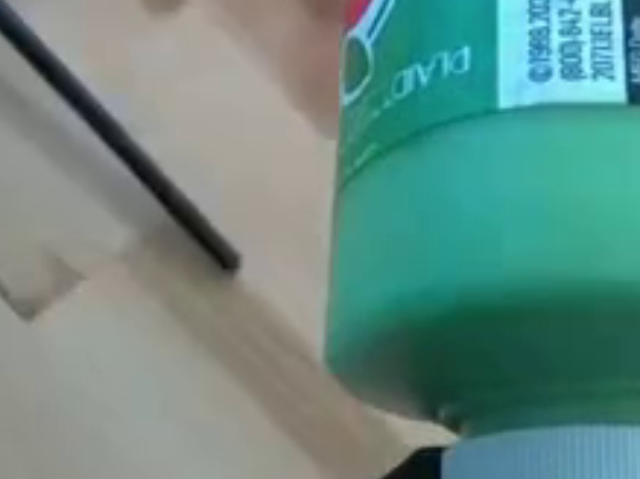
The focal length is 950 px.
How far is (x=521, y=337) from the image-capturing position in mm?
82

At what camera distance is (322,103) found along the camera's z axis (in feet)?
0.87

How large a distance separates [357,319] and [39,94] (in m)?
0.19

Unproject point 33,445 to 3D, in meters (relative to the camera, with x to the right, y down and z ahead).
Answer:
(-0.062, 0.046, 0.223)

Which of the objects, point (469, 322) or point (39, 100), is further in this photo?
point (39, 100)

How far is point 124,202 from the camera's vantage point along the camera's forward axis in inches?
9.78

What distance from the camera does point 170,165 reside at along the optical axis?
25.4 centimetres

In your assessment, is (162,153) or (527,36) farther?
(162,153)

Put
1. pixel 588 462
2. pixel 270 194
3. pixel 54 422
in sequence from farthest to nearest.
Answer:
pixel 270 194, pixel 54 422, pixel 588 462

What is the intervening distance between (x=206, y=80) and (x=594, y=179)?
19.6cm

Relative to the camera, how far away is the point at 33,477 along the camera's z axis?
0.723 feet

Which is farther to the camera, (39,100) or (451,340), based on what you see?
(39,100)

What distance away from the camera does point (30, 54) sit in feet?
0.83

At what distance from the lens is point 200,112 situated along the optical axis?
0.26 meters

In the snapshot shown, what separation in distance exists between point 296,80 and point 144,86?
0.128ft

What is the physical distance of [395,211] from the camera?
0.09 meters

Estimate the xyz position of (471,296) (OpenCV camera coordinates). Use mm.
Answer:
(13, 5, 80)

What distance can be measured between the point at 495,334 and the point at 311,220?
17.1 cm

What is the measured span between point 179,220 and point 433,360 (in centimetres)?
16.5

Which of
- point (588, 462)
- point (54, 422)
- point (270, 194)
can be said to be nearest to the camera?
point (588, 462)

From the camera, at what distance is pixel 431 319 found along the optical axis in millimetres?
83

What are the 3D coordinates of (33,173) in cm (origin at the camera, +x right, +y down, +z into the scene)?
(-6.8, -1.5, 24.9)

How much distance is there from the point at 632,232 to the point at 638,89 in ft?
0.04
